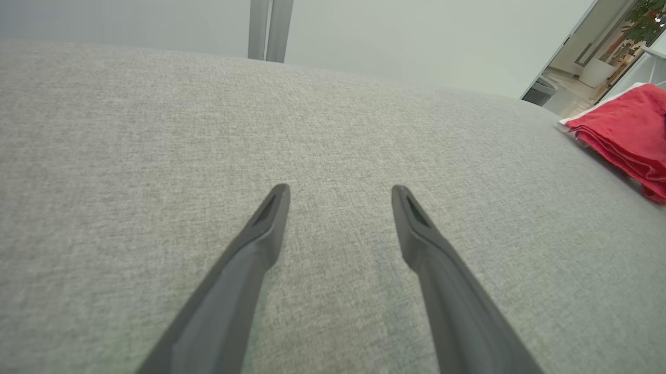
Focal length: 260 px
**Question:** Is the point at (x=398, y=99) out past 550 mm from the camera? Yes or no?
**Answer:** no

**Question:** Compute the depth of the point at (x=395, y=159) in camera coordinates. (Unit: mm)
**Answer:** 169 mm

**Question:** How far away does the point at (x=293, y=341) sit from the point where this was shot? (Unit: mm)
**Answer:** 81 mm

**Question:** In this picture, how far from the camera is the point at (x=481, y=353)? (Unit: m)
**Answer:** 0.049 m

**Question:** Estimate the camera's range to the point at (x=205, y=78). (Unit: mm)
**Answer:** 185 mm

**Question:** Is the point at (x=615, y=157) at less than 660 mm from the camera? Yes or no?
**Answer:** yes

